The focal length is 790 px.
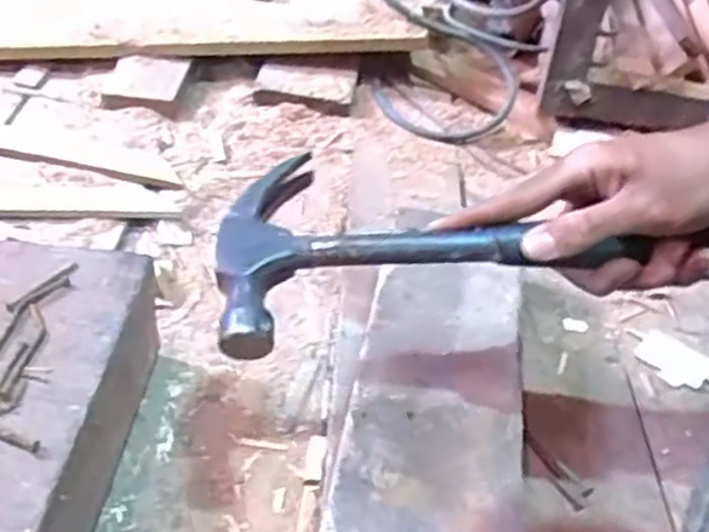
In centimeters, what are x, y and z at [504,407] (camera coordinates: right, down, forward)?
(8.9, 8.4, 47.3)

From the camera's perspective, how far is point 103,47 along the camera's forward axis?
2.776 ft

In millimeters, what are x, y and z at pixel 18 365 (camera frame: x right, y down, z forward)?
(-177, 52, 413)

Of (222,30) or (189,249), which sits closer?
(189,249)

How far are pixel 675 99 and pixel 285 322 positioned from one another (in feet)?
1.628

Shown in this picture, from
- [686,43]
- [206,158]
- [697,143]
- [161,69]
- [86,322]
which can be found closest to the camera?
[697,143]

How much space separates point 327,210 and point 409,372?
0.827 feet

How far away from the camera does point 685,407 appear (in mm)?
569

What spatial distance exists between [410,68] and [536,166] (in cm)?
19.2

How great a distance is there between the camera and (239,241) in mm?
424

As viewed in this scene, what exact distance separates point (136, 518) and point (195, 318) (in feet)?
0.553

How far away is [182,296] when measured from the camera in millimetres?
592

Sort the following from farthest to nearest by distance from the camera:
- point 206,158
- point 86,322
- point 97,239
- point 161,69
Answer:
1. point 161,69
2. point 206,158
3. point 97,239
4. point 86,322

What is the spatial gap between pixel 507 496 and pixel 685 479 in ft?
0.521

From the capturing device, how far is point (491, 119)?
33.63 inches

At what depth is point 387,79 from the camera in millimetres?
893

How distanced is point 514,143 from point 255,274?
0.503 meters

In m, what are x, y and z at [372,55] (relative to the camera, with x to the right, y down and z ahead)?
(0.020, -0.233, 0.876)

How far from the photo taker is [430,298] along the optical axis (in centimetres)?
54.4

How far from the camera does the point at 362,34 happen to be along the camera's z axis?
0.868m

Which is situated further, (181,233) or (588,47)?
(588,47)

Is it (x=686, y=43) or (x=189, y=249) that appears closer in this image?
(x=189, y=249)

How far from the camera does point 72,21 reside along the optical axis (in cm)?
84.6
